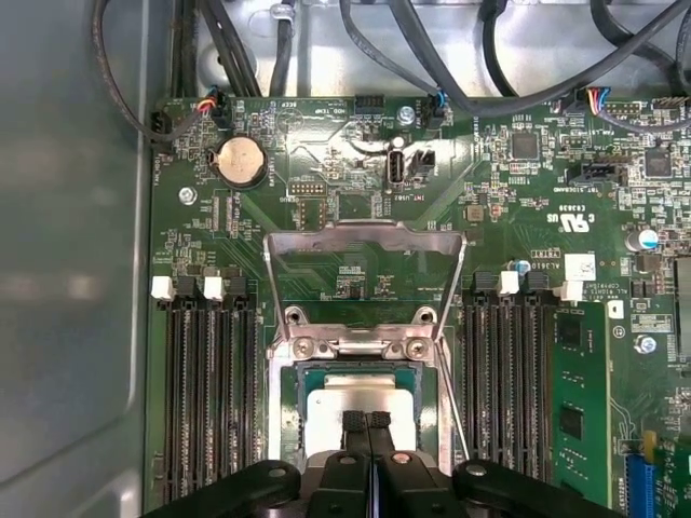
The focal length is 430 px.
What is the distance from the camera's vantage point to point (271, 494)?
9.6cm

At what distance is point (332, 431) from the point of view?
0.549 feet

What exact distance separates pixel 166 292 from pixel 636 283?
193mm

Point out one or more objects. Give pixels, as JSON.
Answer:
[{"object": "cpu cover", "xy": [323, 240]}]

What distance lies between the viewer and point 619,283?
0.181 metres

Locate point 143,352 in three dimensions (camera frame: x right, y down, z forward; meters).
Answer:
(-0.084, 0.037, 0.179)

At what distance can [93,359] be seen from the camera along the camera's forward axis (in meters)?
0.148

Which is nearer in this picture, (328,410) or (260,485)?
(260,485)

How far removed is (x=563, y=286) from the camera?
0.535ft

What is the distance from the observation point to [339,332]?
17.6cm

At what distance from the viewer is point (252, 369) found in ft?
0.584

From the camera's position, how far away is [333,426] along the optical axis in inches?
6.60

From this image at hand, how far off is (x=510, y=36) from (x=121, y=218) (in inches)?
7.61

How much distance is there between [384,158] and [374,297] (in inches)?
2.37

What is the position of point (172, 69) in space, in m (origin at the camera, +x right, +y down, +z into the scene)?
(-0.081, -0.092, 0.201)

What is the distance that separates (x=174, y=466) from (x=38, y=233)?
0.360 ft

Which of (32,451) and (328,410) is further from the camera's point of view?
(328,410)

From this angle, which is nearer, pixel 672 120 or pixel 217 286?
pixel 217 286
